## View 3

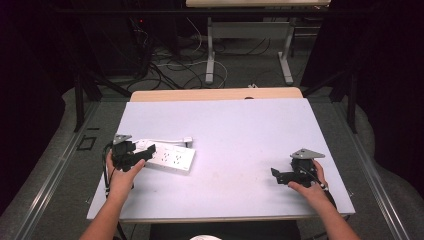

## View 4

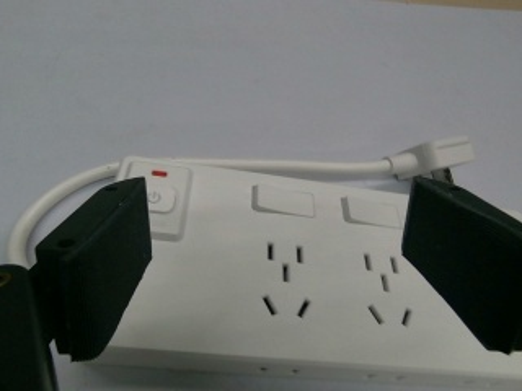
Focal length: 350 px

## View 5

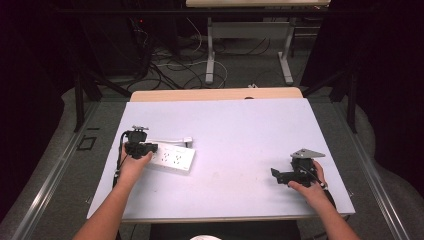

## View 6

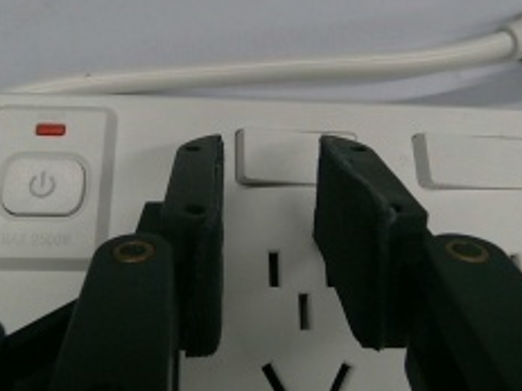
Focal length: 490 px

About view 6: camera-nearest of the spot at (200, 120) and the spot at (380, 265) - the spot at (380, 265)
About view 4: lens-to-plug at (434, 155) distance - 19.9 centimeters
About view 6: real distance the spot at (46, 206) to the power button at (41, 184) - 0.5 centimeters
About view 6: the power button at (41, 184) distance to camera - 10.7 centimeters
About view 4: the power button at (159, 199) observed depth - 15.1 centimeters
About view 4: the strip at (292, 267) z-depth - 14.9 centimeters
